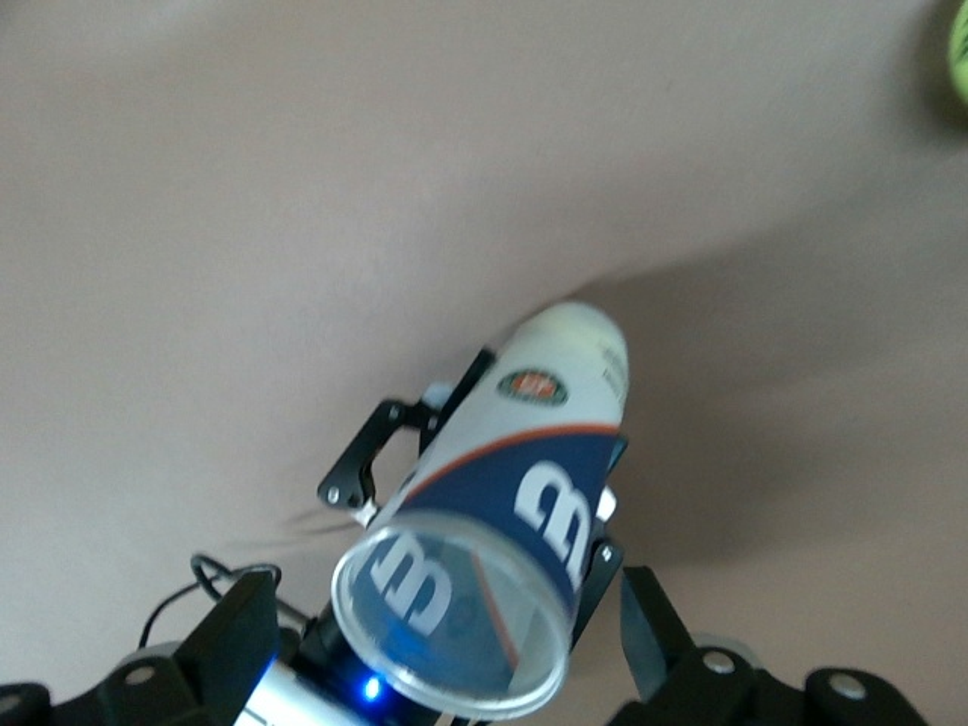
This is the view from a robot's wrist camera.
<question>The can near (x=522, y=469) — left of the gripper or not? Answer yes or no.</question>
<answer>No.</answer>
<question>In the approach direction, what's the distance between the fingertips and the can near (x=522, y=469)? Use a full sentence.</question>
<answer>The forward distance from the fingertips along the gripper's pointing direction to the can near (x=522, y=469) is 0.5 inches.</answer>
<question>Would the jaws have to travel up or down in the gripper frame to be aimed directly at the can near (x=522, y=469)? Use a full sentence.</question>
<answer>For pointing at the can near (x=522, y=469), the required vertical shift in the gripper's own frame is up.</answer>
